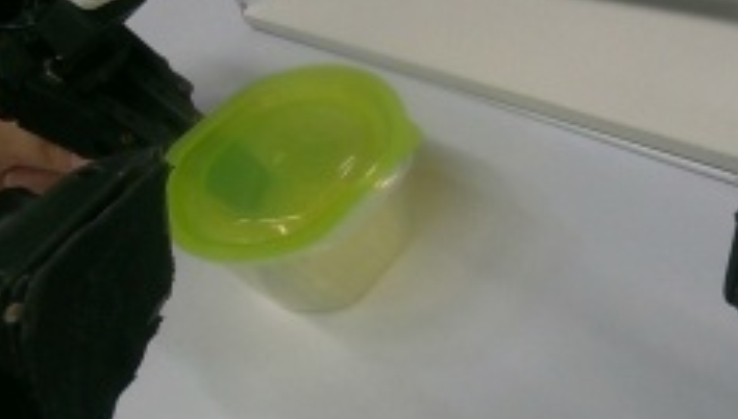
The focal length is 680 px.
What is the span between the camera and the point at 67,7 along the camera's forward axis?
293 millimetres

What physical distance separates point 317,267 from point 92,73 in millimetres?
151

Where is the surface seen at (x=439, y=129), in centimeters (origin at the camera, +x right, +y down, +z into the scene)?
(3.5, -4.0, 33.8)

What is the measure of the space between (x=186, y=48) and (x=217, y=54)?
0.034m

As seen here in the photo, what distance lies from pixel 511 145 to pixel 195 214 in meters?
0.146

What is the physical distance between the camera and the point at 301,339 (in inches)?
11.16

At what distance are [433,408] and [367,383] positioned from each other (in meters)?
0.028

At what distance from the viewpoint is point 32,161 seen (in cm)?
35.6

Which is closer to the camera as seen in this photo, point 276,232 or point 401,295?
point 276,232

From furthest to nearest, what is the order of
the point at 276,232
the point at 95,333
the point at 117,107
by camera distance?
the point at 117,107 > the point at 276,232 > the point at 95,333

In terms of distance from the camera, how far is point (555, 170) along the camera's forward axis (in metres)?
0.296

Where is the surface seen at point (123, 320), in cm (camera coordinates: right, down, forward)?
(-2.8, 1.2, 7.9)

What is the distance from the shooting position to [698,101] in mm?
277

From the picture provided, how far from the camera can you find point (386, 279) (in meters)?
0.289

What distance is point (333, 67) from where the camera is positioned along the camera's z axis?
293mm

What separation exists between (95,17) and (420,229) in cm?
17.3

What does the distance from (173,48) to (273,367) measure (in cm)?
29.1

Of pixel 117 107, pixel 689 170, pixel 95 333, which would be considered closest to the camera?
pixel 95 333

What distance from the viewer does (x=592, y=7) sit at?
33.8 cm

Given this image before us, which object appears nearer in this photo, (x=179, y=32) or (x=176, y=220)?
(x=176, y=220)

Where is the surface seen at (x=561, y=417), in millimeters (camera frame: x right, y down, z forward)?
(63, 68, 228)

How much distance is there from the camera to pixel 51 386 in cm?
6.7

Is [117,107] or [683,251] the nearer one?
[683,251]
